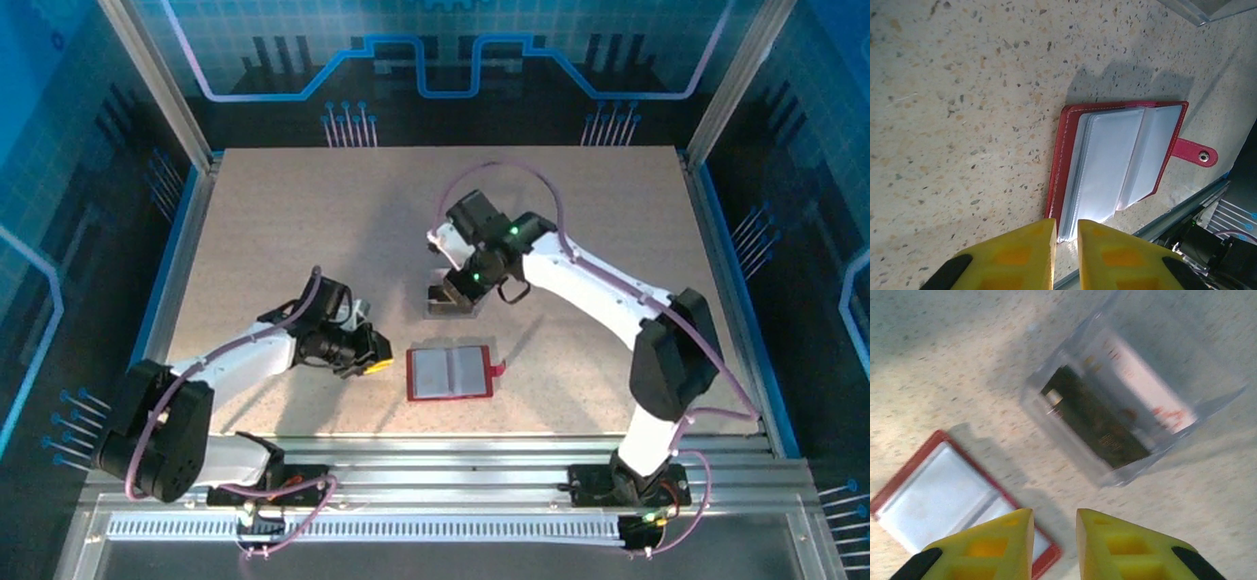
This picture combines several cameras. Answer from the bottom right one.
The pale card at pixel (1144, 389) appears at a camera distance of 17.3 centimetres.
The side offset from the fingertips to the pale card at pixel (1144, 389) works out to 6.2 centimetres to the right.
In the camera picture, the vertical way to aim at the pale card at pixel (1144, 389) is up.
